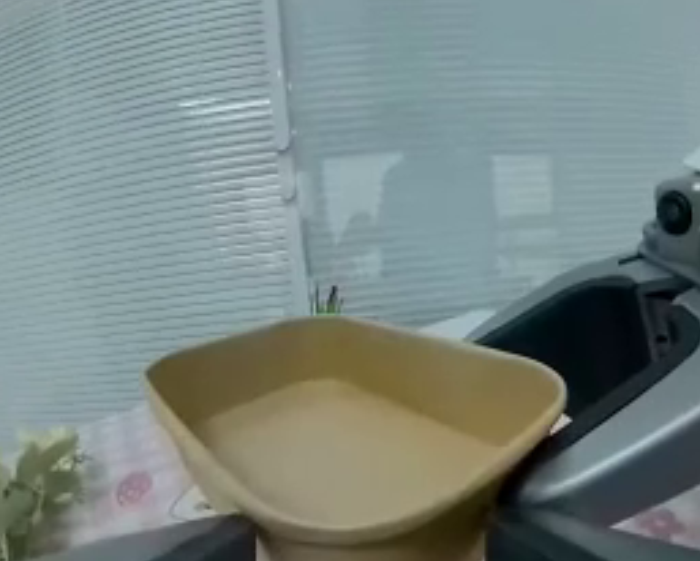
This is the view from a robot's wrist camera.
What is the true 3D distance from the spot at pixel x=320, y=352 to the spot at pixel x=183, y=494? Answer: They're about 24.8 cm apart.
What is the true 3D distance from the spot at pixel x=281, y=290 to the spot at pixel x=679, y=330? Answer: They're about 78.6 cm apart.
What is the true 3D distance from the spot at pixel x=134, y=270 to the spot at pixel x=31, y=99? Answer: They're about 49.9 cm apart.
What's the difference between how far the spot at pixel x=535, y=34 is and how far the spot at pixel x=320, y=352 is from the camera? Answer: Roughly 58.9 cm farther from the camera.
